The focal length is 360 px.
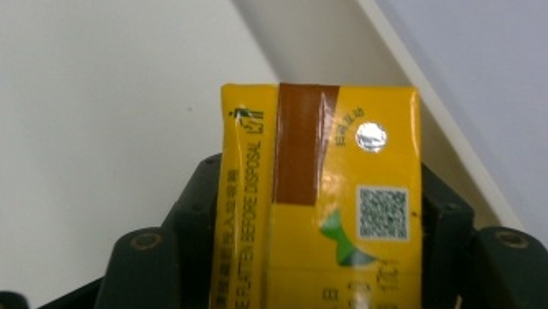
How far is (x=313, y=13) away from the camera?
196mm

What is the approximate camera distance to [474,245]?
71 millimetres

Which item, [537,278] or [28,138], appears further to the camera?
[28,138]

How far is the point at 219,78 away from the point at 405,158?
132mm

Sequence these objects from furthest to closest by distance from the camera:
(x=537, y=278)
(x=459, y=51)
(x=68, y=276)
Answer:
(x=459, y=51) > (x=68, y=276) > (x=537, y=278)

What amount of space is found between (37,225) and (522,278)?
0.641 feet

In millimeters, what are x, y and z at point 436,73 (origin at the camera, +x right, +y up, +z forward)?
(86, 43, 188)

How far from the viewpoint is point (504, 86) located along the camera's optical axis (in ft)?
0.604

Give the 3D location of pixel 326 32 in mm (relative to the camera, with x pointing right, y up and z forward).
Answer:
(28, 66, 194)

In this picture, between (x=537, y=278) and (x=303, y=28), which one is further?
(x=303, y=28)

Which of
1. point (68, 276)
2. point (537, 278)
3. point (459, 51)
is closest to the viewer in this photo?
point (537, 278)

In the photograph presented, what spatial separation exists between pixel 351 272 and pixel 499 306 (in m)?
0.026

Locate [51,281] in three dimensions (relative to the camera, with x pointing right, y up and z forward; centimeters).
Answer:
(-10.4, -6.0, 16.7)

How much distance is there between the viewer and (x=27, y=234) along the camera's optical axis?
173 millimetres

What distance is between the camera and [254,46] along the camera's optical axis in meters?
0.192

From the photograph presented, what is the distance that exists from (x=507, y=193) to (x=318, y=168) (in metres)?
0.143

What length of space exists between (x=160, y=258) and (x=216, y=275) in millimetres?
13

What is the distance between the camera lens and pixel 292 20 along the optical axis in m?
0.193

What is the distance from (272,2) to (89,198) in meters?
0.138

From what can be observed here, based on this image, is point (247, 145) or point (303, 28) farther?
point (303, 28)

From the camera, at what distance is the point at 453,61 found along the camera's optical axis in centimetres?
18.9

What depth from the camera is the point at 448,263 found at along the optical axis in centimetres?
7.6

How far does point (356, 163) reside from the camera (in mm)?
76
